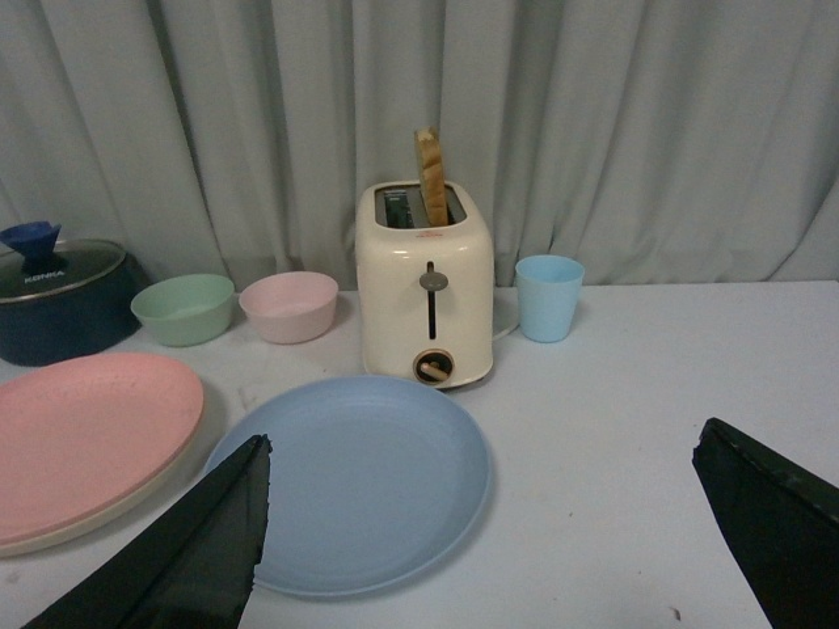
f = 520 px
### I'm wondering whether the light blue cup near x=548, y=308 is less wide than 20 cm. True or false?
true

